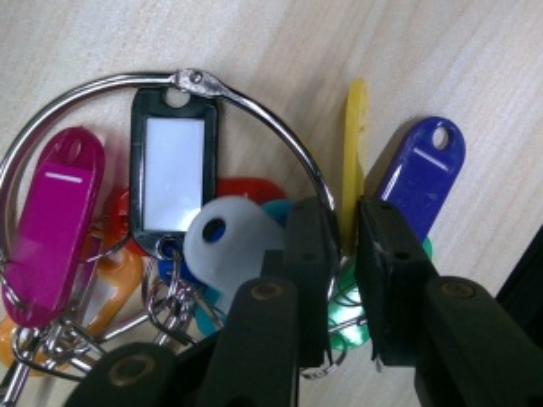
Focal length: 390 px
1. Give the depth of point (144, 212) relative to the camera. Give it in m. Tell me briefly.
The depth is 0.102 metres.
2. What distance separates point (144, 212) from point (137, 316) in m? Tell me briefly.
Approximately 0.036 metres.
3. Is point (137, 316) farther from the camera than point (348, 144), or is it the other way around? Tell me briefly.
Point (137, 316) lies farther out.
